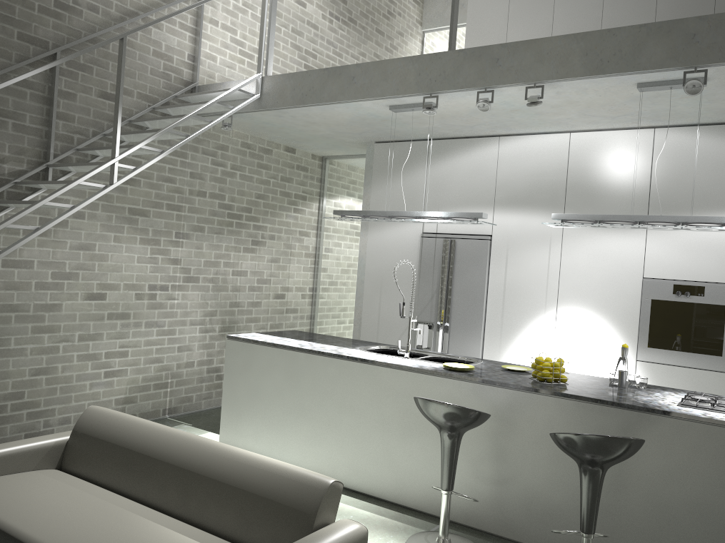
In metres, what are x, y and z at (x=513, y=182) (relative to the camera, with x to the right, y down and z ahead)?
(1.43, -0.84, 5.98)

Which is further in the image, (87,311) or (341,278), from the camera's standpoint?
(341,278)

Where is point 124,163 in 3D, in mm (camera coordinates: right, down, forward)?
(-2136, -975, 5686)

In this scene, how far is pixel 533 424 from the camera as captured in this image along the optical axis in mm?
3885

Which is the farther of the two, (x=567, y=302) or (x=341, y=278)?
(x=341, y=278)

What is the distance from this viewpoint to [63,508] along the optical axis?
9.71 ft

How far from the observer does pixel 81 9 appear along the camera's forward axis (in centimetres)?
525

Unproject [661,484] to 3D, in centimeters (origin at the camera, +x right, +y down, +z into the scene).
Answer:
(164, 117, 348)

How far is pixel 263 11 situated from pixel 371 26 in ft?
11.1

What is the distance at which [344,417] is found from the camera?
466 cm

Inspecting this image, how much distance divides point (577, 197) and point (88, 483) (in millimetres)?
4449

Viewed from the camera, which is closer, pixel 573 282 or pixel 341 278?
pixel 573 282

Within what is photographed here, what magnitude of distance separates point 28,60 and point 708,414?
206 inches

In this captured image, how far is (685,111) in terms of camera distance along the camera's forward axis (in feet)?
15.8

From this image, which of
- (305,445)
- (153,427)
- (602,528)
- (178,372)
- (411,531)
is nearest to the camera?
(153,427)

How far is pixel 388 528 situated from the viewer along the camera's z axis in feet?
13.2

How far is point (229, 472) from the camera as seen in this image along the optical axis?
9.77 feet

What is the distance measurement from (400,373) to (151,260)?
2.88 m

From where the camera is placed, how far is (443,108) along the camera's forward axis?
527cm

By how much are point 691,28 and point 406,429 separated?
312 cm

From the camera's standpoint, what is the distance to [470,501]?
13.4 ft

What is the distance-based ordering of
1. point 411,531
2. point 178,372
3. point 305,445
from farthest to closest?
point 178,372, point 305,445, point 411,531

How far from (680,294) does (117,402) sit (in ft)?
16.3
